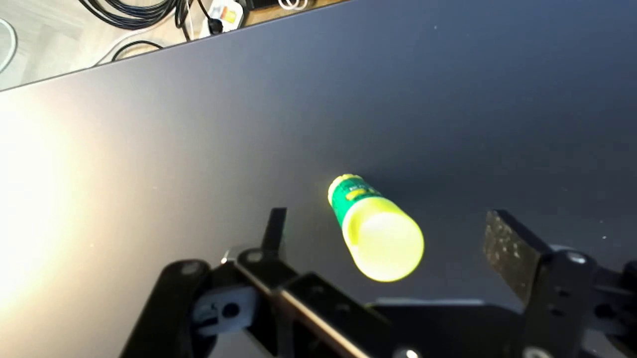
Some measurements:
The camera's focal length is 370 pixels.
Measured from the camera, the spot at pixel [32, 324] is 10.5 inches away.
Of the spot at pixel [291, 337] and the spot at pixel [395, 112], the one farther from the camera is the spot at pixel [395, 112].
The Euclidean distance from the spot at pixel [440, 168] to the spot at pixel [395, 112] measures 2.1 inches.
